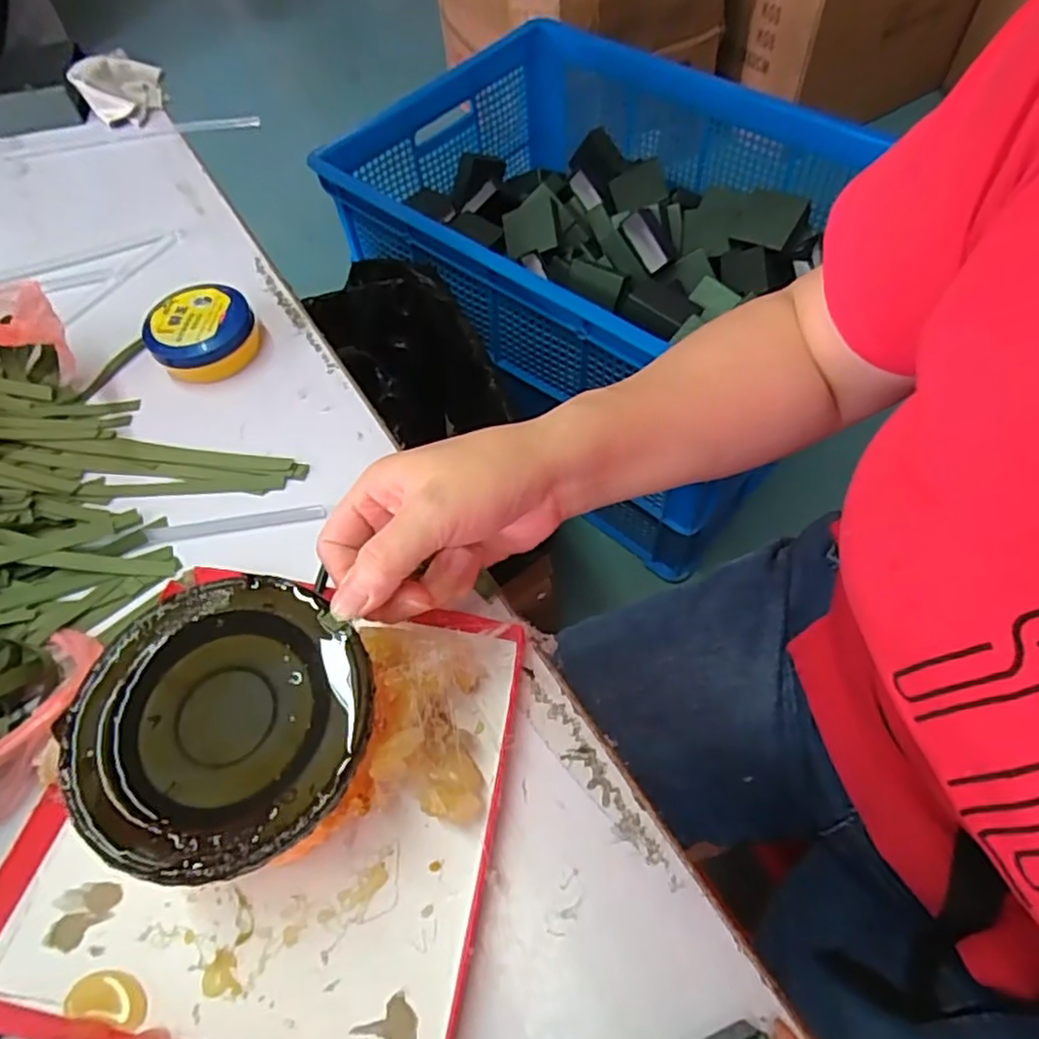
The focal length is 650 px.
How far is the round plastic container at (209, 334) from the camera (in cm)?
45.9
